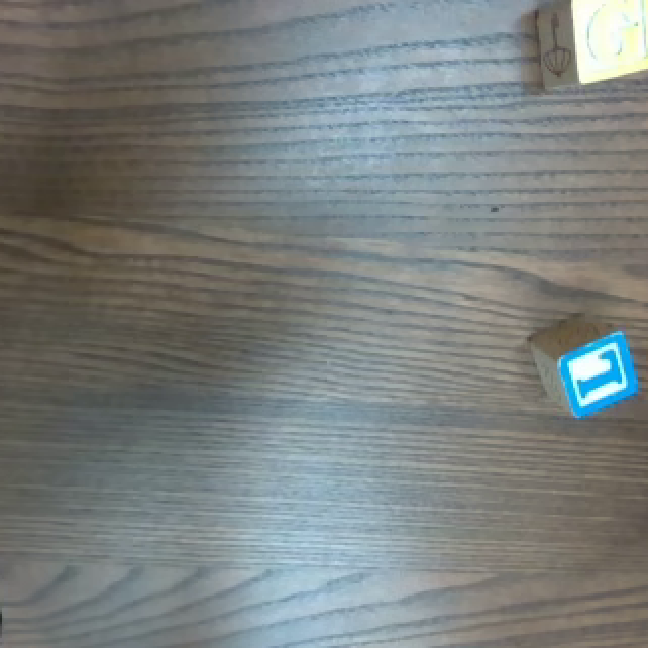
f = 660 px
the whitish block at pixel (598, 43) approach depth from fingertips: 7.5 inches.
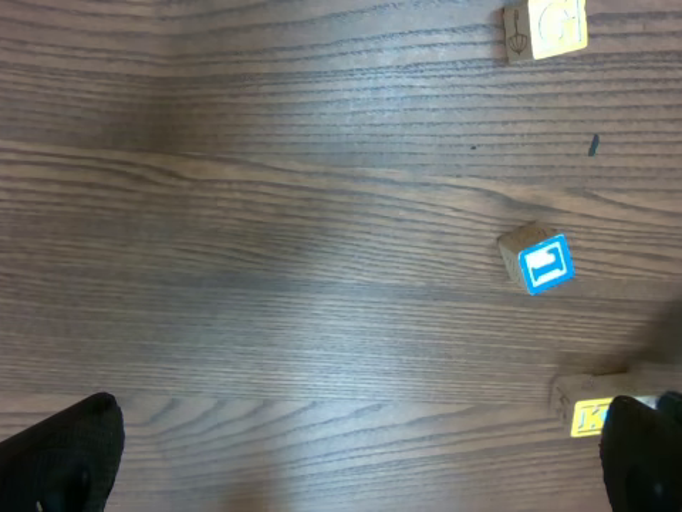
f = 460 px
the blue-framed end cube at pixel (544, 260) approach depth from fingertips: 6.9 inches.
